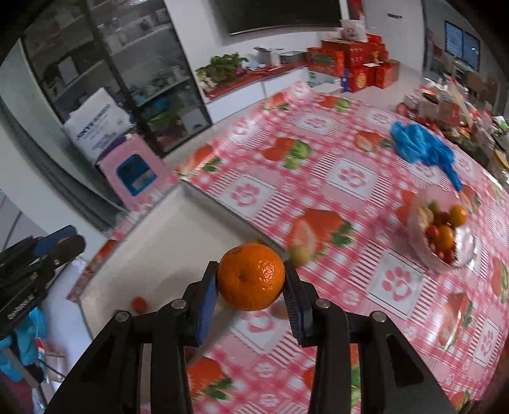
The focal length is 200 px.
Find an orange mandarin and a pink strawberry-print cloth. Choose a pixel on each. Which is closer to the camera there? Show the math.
Orange mandarin: at (251, 277), depth ~ 9.4 cm
Pink strawberry-print cloth: at (350, 178), depth ~ 28.3 cm
Compare the depths: 9.4 < 28.3
Closer: orange mandarin
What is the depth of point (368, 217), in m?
0.239
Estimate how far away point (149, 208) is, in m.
0.309
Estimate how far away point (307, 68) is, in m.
1.509
